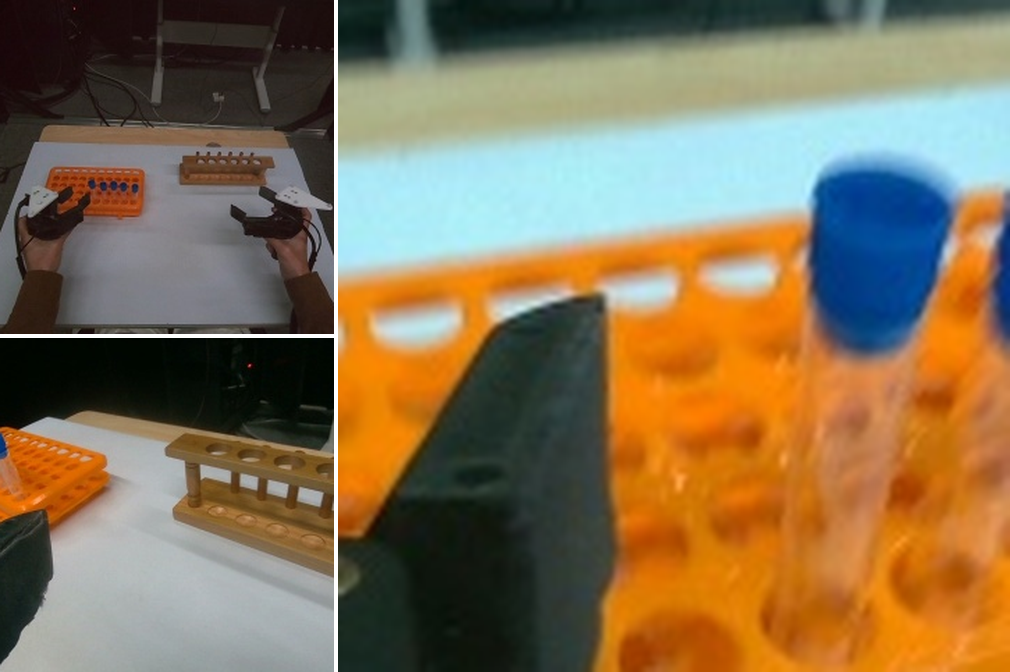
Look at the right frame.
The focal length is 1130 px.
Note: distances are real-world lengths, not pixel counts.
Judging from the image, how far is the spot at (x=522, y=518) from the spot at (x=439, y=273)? approx. 16.6 cm
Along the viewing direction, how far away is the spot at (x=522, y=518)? approx. 7.5 cm
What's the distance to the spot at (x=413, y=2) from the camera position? approx. 166.4 cm
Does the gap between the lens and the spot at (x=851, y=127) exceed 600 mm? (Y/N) N
